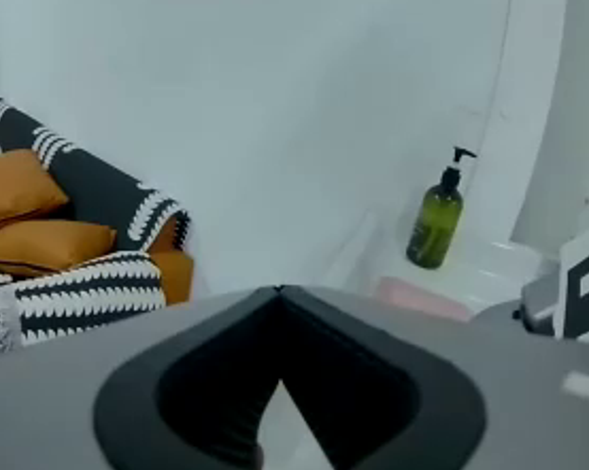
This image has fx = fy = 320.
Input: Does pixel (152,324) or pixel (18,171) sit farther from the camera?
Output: pixel (18,171)
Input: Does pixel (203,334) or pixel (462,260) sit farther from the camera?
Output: pixel (462,260)
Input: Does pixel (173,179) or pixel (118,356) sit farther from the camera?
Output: pixel (173,179)
